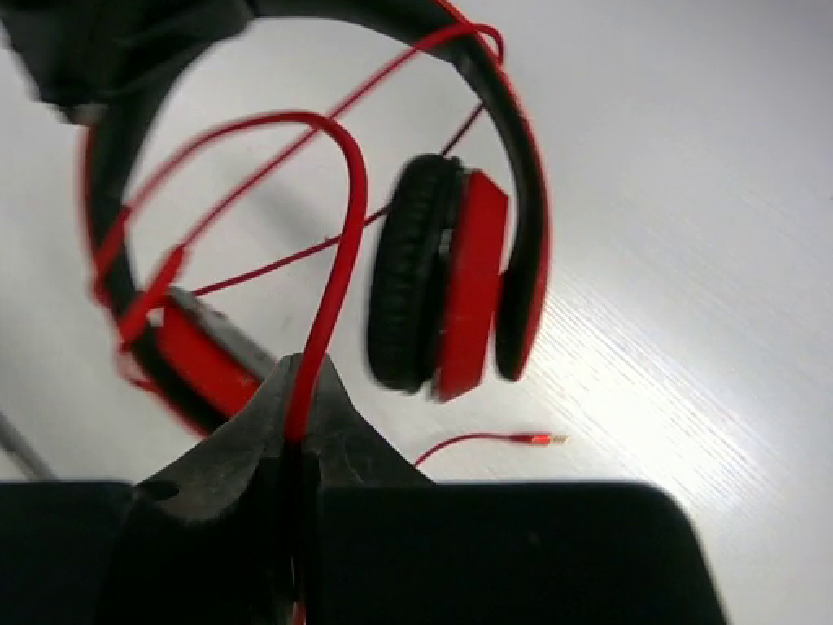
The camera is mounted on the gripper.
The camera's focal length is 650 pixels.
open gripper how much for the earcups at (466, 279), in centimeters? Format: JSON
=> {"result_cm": 4.4}
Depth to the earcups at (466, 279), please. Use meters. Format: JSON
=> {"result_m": 0.213}
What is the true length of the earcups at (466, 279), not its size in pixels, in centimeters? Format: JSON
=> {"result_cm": 8.1}
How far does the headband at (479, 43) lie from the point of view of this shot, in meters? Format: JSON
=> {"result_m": 0.227}
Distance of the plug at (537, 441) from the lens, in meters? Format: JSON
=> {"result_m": 0.410}
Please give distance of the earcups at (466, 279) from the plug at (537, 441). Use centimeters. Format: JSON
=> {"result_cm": 23.9}
